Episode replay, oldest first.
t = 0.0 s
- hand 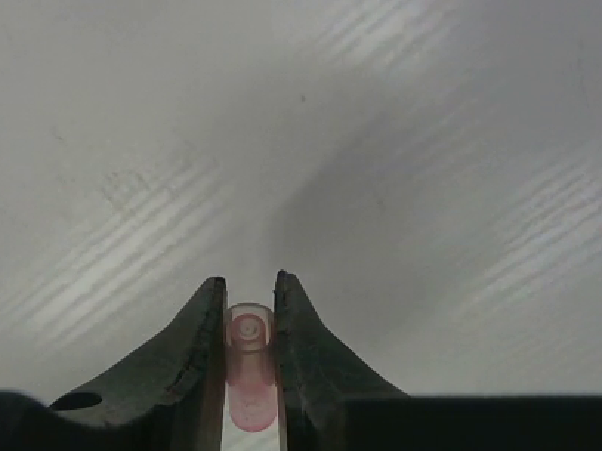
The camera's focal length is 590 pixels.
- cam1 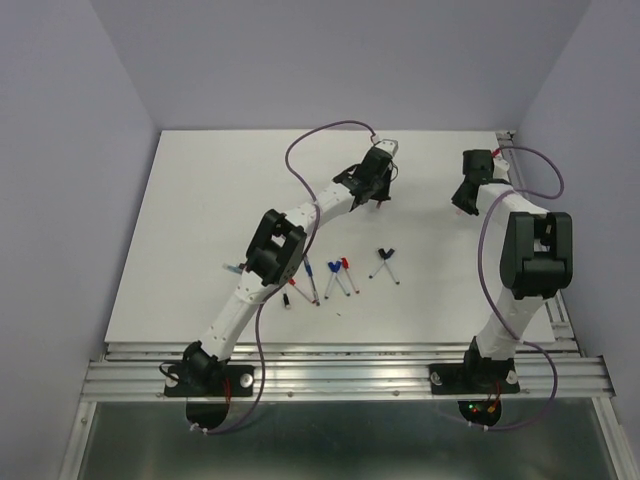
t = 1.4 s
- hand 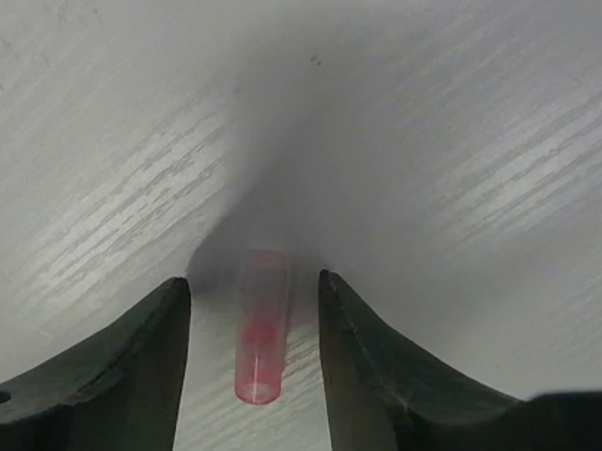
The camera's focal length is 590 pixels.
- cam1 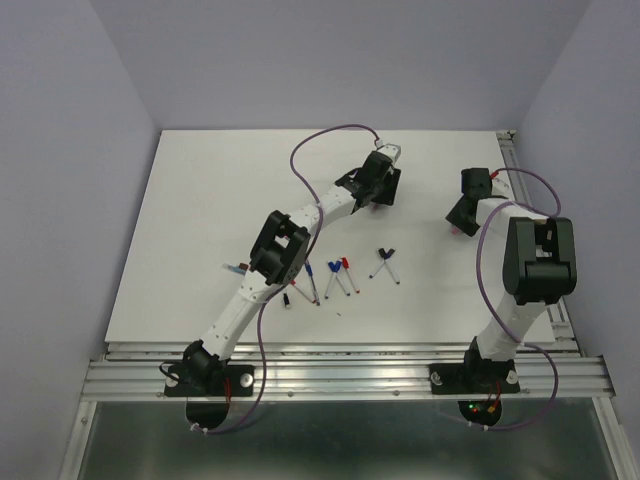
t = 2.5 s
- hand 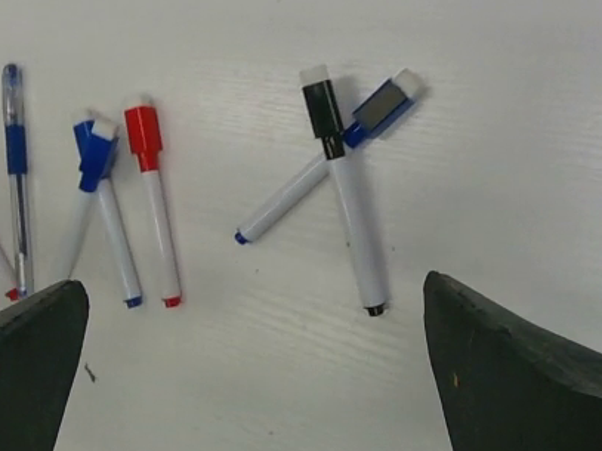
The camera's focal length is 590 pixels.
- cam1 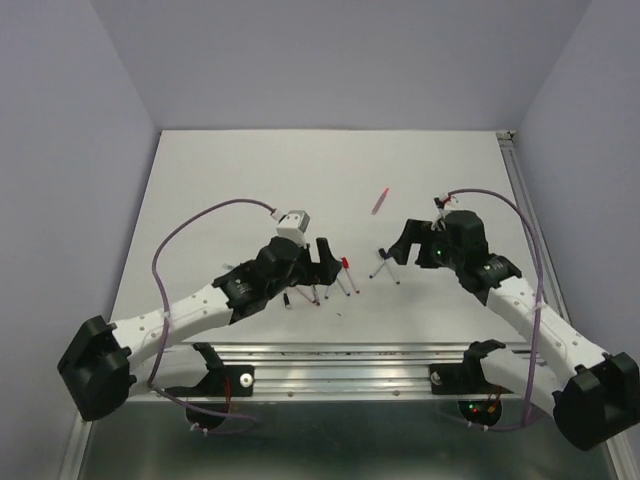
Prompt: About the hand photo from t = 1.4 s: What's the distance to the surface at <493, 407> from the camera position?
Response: 0.068 m

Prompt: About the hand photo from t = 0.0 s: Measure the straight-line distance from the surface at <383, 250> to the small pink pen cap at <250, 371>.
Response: 0.073 m

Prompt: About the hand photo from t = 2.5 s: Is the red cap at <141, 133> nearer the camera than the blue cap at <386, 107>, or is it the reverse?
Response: the blue cap

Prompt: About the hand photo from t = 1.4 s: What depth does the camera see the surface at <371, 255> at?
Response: 0.150 m

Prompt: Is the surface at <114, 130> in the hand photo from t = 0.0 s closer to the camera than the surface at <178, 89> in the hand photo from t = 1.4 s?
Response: no

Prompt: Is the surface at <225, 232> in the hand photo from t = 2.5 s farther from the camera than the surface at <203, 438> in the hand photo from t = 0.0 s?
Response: yes

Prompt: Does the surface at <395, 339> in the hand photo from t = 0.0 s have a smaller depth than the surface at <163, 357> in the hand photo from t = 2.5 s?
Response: yes

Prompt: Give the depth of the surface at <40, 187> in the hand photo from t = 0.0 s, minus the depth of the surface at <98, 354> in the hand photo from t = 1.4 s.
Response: 0.095 m

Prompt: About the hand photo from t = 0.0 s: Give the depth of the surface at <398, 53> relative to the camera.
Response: 0.176 m

